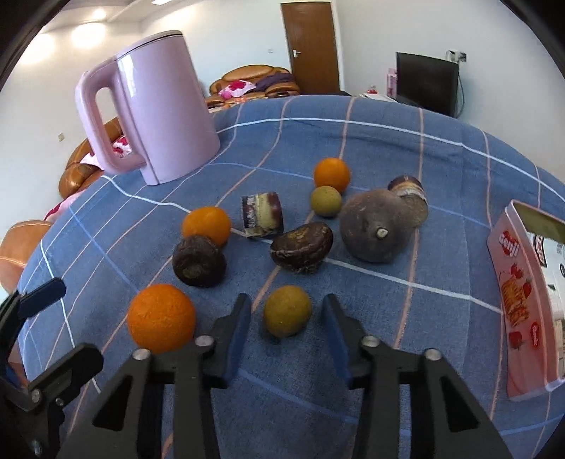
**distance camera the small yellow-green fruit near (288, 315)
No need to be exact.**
Estimated at 11 cm.

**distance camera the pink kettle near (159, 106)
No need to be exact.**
Estimated at 20 cm.

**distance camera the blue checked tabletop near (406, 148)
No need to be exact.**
Estimated at 19 cm.

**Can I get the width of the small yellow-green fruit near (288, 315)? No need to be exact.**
About 3 cm, judging by the image.

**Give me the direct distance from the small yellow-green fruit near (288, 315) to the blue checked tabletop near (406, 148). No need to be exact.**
About 21 cm apart.

